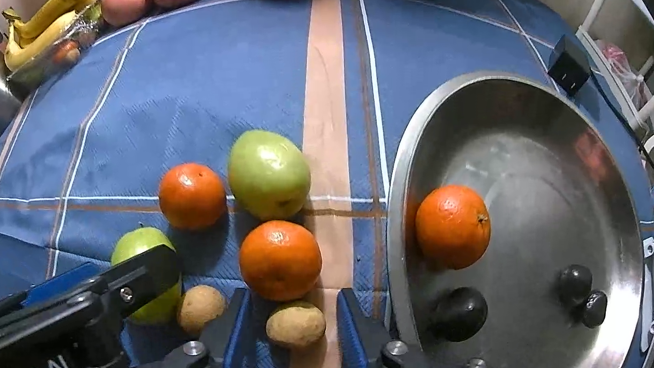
Ignore everything else; how wide is the potato @ <296, 325>, in cm? Digits only.
2.7
Guess how far the potato @ <296, 325> is from the lens. [cm] Digits only.
11.3
